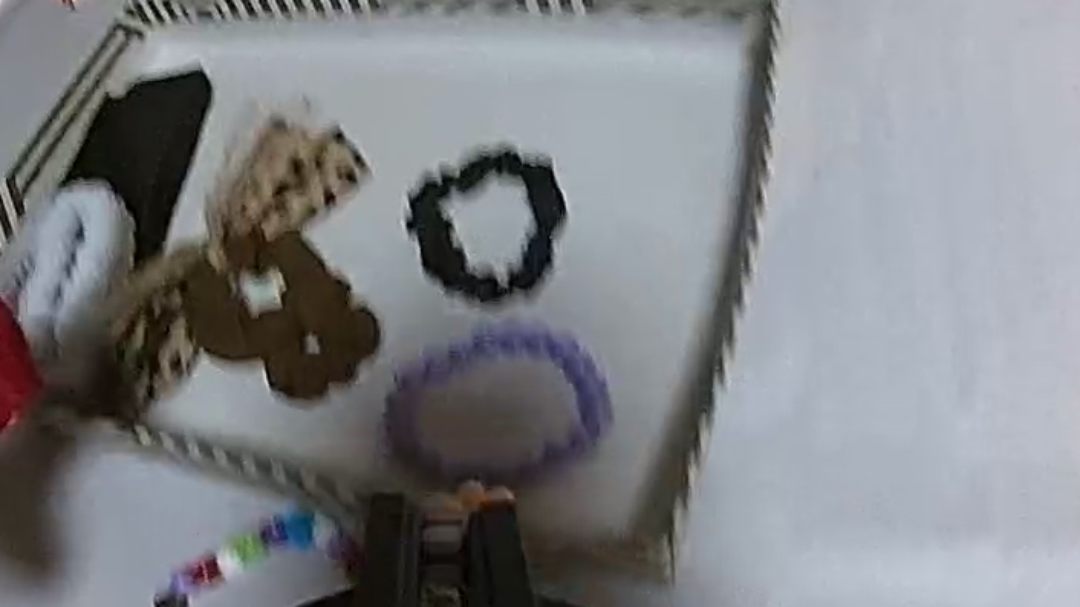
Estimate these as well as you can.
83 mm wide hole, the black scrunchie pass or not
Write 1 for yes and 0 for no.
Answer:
1
